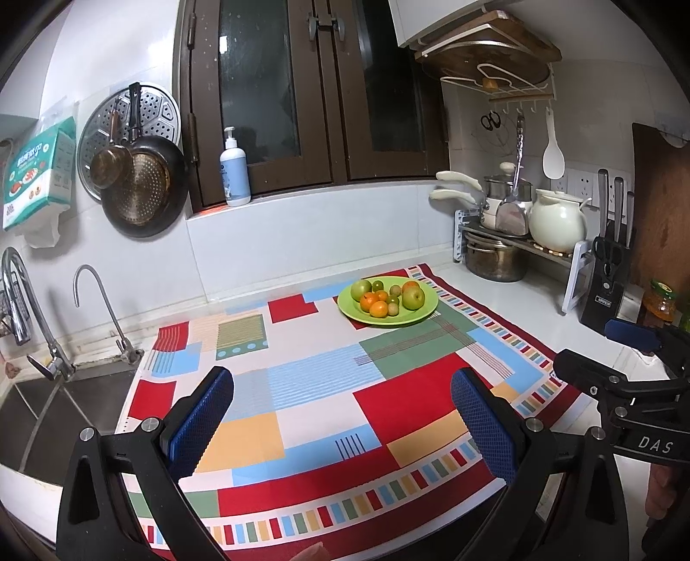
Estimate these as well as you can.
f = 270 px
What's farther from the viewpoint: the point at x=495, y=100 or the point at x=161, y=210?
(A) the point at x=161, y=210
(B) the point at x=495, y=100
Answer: (B) the point at x=495, y=100
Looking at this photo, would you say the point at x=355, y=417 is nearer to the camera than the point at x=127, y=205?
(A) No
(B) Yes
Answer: (B) Yes
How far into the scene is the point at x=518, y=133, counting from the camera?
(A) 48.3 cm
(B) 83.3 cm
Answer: (A) 48.3 cm
